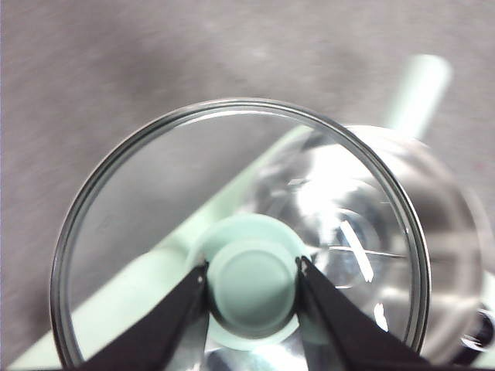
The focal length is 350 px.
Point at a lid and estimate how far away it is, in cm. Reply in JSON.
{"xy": [188, 187], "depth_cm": 34.7}
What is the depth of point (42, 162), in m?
0.348
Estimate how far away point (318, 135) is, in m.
0.168
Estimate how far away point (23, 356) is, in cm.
23.9
